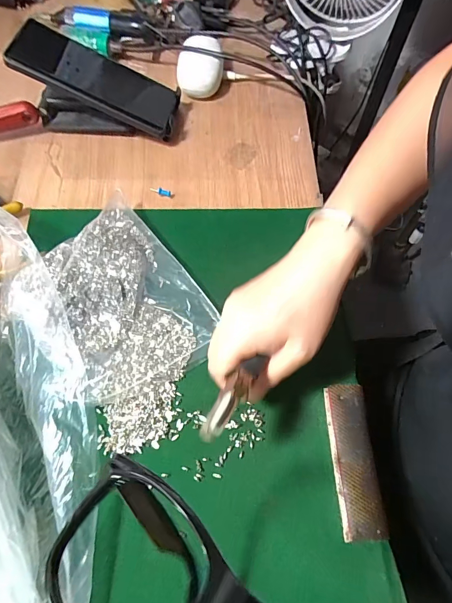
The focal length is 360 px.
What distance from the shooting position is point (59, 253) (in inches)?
13.67

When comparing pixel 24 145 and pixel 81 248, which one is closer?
pixel 81 248

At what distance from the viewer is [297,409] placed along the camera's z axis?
0.968 feet

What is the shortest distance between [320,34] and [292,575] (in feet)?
2.042

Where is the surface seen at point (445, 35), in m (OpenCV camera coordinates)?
(0.640, -0.755, 1.127)

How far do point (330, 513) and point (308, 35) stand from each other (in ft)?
1.898

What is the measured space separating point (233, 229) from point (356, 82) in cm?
115.3

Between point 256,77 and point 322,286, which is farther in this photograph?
point 256,77

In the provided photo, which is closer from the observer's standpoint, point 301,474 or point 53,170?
point 301,474

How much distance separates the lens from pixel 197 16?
0.530 meters

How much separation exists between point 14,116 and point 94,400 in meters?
0.339

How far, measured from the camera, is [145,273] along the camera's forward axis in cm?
35.6

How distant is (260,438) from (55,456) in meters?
0.151

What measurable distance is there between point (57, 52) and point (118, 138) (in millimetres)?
100

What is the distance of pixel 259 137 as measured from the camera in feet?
1.514

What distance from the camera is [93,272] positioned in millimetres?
337

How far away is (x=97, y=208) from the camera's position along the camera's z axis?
408mm

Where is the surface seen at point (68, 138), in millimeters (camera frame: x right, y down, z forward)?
(-183, -185, 460)

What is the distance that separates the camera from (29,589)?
0.720 feet

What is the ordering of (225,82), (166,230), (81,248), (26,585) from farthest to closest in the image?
(225,82) > (166,230) > (81,248) > (26,585)

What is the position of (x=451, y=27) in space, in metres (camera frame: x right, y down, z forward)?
(0.638, -0.757, 1.097)

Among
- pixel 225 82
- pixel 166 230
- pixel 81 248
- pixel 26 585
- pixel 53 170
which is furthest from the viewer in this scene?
pixel 225 82

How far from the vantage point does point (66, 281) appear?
32.6cm
